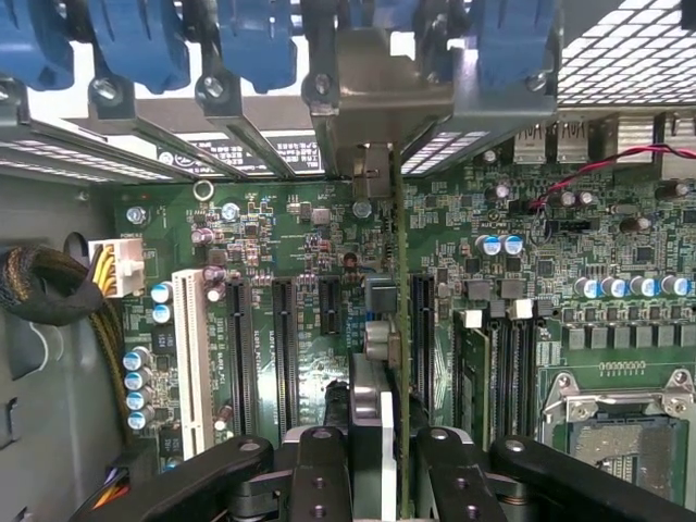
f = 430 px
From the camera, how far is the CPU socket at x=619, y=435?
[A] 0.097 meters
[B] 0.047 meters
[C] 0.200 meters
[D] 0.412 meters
C
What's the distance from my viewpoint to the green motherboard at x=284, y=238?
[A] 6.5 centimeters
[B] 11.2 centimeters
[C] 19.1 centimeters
C
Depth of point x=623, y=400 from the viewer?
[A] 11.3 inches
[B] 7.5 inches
B
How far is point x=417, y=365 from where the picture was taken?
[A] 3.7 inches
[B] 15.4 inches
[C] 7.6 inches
C
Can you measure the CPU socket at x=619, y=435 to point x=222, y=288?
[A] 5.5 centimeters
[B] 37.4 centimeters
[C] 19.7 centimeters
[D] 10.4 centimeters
C
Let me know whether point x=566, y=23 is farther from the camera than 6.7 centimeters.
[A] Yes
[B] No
A
